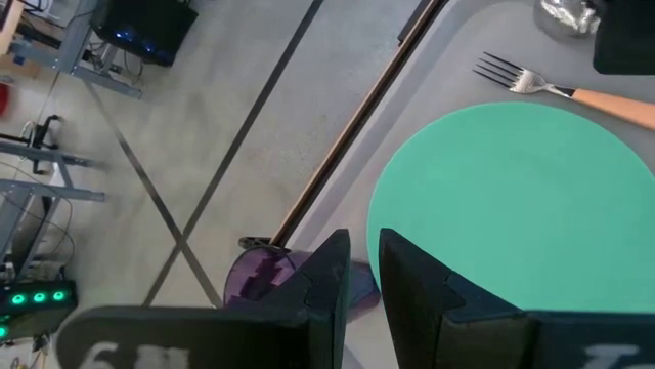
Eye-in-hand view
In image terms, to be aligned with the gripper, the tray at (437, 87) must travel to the left.
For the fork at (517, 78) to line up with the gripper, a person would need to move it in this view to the left.
